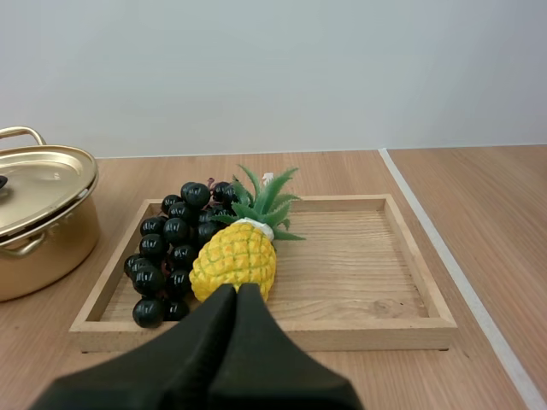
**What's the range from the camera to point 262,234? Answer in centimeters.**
Approximately 24.8cm.

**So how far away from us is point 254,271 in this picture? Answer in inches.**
Approximately 8.6in.

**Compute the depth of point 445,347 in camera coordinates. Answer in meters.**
Approximately 0.228m.

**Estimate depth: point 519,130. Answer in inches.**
Approximately 18.3in.

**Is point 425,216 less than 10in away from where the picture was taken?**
No.

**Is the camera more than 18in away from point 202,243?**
No.

